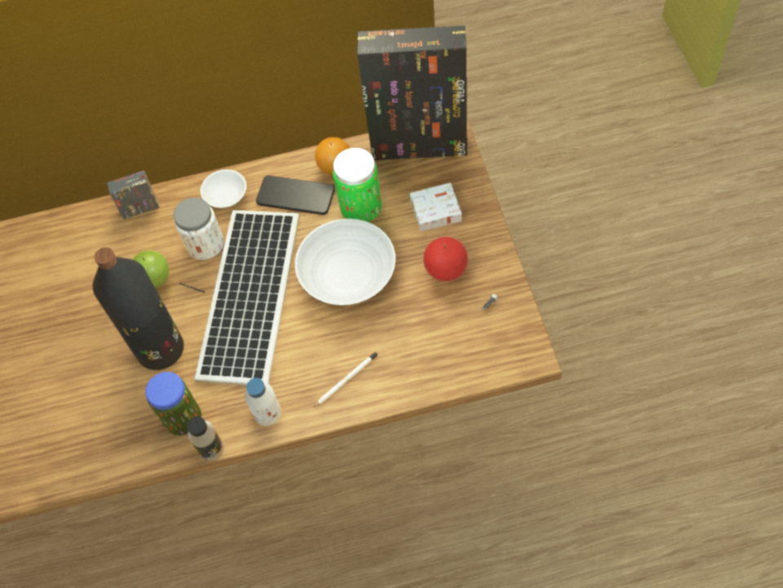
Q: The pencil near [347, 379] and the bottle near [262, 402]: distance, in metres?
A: 0.17
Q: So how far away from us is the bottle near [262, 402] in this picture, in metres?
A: 1.61
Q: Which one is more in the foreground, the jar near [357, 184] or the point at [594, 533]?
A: jar near [357, 184]
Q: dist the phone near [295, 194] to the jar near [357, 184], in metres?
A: 0.19
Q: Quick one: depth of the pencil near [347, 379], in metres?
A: 1.70
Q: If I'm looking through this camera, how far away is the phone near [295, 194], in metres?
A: 1.90
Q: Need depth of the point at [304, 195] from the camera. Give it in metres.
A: 1.90
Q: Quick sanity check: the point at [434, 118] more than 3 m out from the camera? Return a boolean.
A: false
